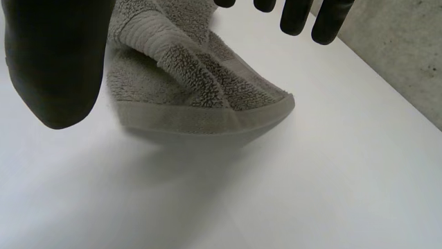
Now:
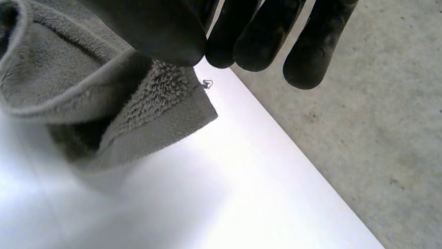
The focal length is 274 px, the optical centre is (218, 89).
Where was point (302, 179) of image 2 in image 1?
[424, 141]
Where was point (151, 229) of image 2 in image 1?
[283, 198]
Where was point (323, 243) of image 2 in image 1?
out of view
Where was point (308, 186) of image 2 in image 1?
[432, 149]
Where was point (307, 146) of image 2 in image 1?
[425, 103]
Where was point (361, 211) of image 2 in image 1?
out of view
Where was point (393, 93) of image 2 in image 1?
out of view
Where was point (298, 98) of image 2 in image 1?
[412, 52]
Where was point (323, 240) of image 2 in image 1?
out of view
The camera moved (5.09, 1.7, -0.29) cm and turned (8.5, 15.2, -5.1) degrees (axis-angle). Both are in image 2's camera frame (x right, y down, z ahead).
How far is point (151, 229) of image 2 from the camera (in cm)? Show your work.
Same point in image 1: (283, 198)
Lens distortion: small
Corrected for the turn = (283, 198) rotated by (-8.5, -15.2, 5.1) degrees = (199, 248)
Parallax in x = 199 - 151 = 48 px
Pixels from centre = 199 - 218 = -19 px
Depth = (focal length · move right - pixels from centre · move ahead) / parallax = (274 · 5.09 - (-19) · (-0.29)) / 48 = (1394.66 - 5.51) / 48 = 1389.15 / 48 = 28.9 cm
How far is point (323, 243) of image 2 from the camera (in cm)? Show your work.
Same point in image 1: out of view, so can't triangulate
Depth by eye ≈ 43.2 cm
